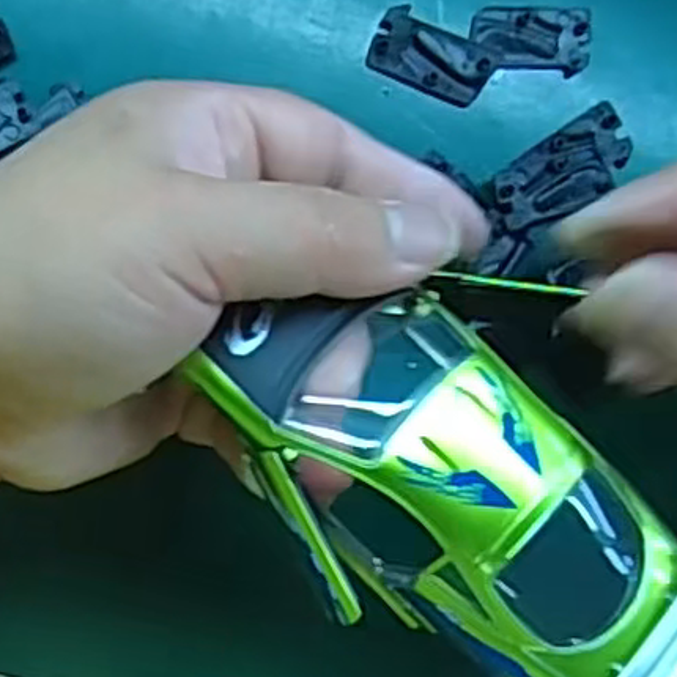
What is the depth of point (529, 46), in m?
0.292
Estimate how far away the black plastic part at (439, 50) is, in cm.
29.3
